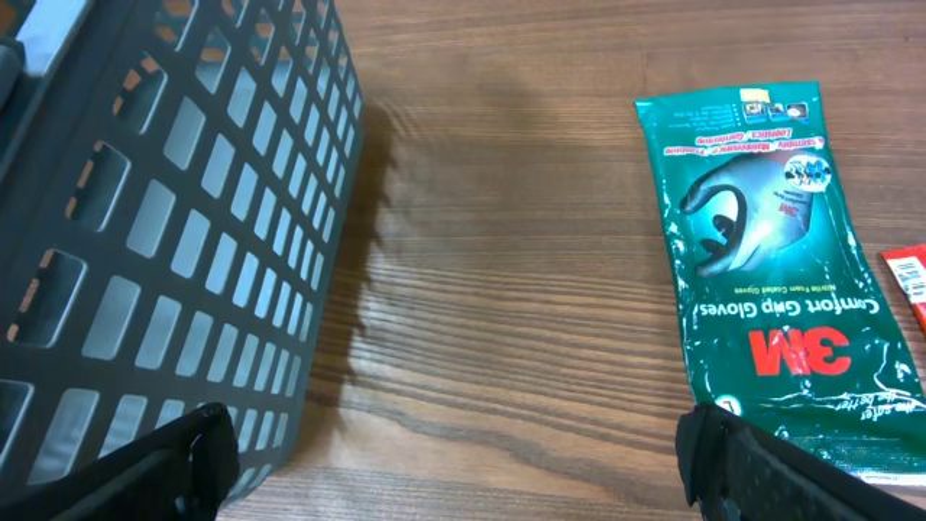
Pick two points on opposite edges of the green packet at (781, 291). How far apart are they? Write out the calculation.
True size ≈ 13.1 cm
Endpoints: (678, 311), (871, 275)
Apparent size = √((871 − 678)² + (311 − 275)²) = 196 px
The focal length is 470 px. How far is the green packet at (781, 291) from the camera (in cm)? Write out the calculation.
Distance from the camera = focal length × true size / apparent size = 470 × 13.1 / 196 = 31.4 cm
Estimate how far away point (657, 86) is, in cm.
41.0
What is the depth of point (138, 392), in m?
0.168
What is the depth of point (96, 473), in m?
0.064
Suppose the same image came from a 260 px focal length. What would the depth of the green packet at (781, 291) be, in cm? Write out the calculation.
Distance from the camera = focal length × true size / apparent size = 260 × 13.1 / 196 = 17.4 cm
